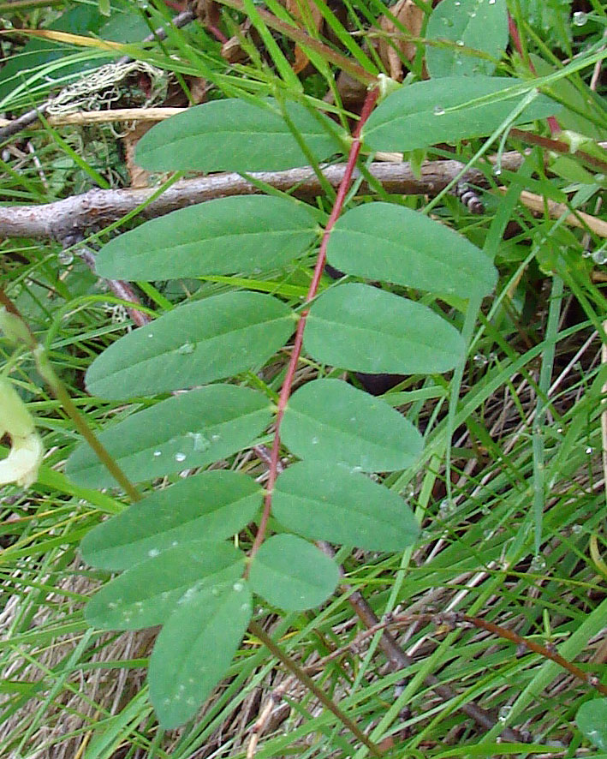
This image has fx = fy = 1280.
Q1. Is pixel [382, 224] farther from the camera than pixel [218, 607], or is it the other way around?
A1. pixel [382, 224]

Q2. Give the depth of the green leaflet at [212, 240] relative to the camera. Answer in cm.
A2. 18.4 cm

Q3. Which of the two, pixel [518, 505] or pixel [144, 367], is further from the camera?
A3. pixel [518, 505]

Q4. Can you estimate how far pixel [144, 367] is from the green leaflet at [212, 240]? Answer in cm.
A4. 2.2 cm

